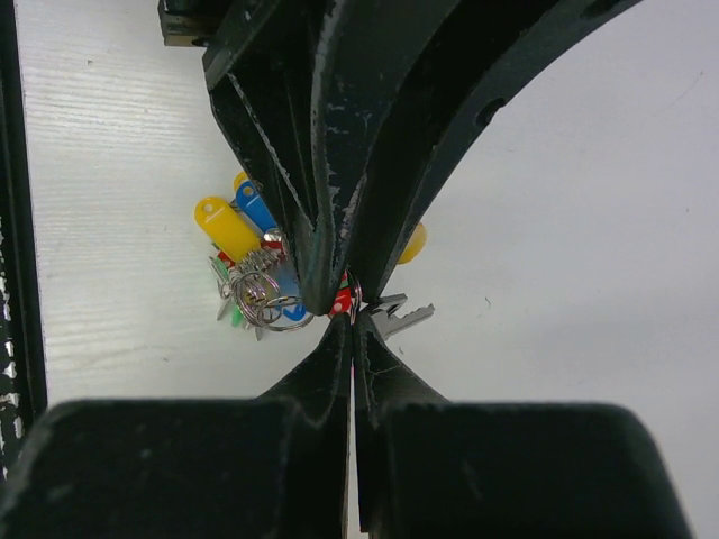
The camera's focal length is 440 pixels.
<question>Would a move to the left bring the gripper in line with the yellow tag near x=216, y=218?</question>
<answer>Yes.</answer>
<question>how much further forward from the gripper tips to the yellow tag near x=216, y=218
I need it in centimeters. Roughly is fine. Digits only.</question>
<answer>11</answer>
